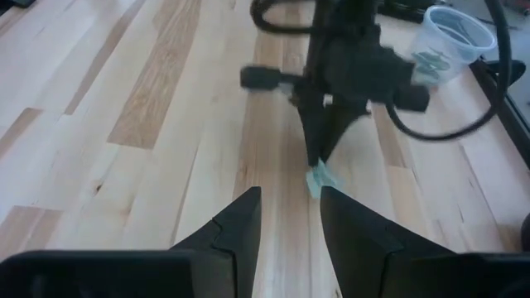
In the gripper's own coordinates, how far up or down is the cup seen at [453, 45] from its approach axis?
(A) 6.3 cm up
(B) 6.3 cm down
(A) 6.3 cm up
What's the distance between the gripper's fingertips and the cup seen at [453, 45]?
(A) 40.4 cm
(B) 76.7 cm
(A) 40.4 cm
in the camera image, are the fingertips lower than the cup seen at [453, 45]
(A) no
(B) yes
(B) yes
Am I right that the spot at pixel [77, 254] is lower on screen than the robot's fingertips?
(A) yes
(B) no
(A) yes
